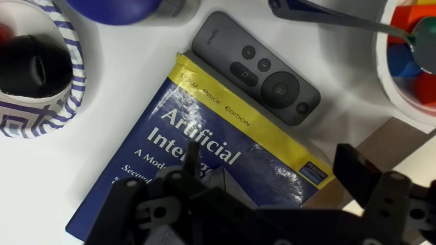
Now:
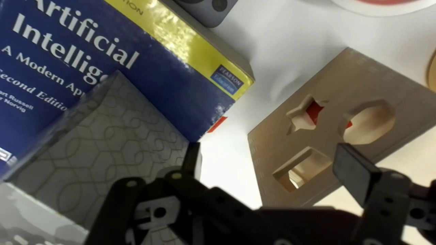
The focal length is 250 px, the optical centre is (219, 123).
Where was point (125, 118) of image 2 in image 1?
hidden
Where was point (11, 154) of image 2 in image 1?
hidden
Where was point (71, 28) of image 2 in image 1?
[191, 136]
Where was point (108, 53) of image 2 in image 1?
[216, 153]
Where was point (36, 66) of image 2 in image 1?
[157, 164]
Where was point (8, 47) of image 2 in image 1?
[140, 150]
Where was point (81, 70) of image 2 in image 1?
hidden
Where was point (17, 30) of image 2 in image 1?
[150, 138]
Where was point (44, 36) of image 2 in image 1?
[169, 142]
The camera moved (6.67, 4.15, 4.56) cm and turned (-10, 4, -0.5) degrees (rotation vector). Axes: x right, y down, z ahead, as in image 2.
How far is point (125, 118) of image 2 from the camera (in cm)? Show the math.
In image 1: hidden, so can't triangulate
Estimated depth: about 17.0 cm
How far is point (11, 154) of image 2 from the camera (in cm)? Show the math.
In image 1: hidden, so can't triangulate
Estimated depth: about 24.2 cm
